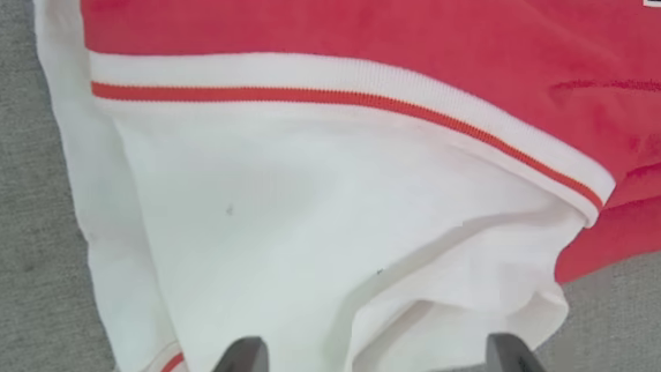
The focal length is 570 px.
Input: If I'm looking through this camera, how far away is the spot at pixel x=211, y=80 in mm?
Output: 173 millimeters
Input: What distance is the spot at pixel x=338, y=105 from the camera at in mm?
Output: 181 millimeters
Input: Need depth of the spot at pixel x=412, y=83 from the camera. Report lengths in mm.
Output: 184 millimeters
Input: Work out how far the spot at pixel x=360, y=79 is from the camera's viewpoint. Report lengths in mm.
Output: 180 millimeters
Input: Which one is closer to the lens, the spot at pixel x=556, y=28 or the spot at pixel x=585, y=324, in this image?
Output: The spot at pixel x=556, y=28
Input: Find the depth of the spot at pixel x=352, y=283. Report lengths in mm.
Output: 183 millimeters
